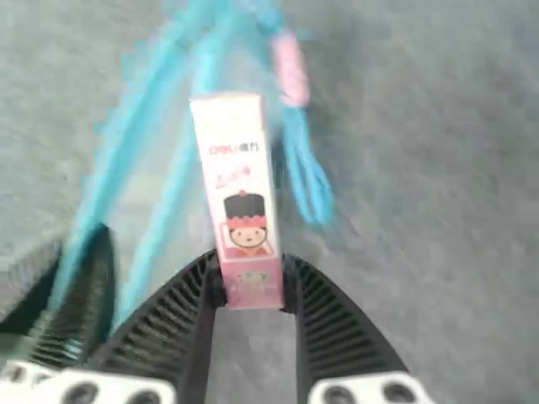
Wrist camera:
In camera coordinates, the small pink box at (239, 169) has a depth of 111 mm.
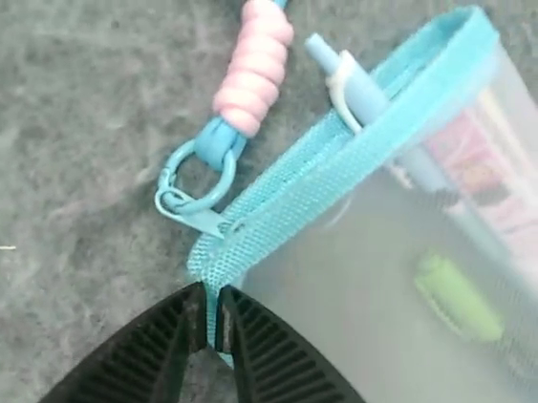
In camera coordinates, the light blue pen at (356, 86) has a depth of 122 mm.
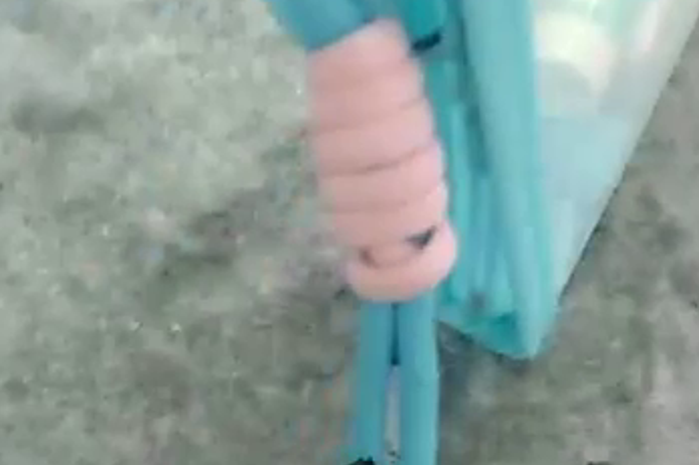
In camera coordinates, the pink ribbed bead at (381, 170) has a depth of 115 mm.
